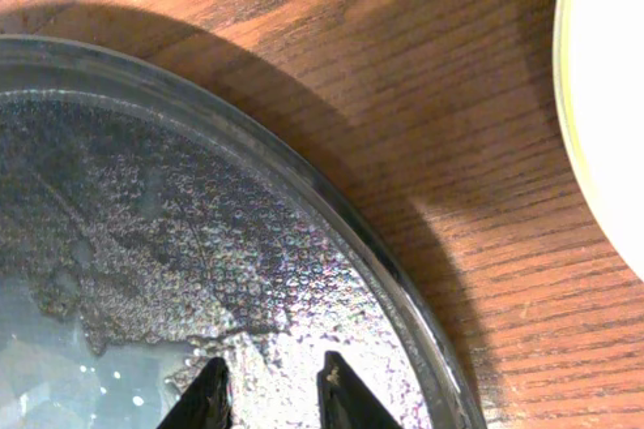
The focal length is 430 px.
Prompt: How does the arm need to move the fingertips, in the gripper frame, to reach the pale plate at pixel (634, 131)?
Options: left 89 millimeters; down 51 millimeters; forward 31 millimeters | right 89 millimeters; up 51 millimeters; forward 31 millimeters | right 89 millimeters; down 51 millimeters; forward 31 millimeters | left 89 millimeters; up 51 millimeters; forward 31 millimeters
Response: right 89 millimeters; up 51 millimeters; forward 31 millimeters

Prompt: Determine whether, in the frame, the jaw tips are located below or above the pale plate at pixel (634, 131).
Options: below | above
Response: below

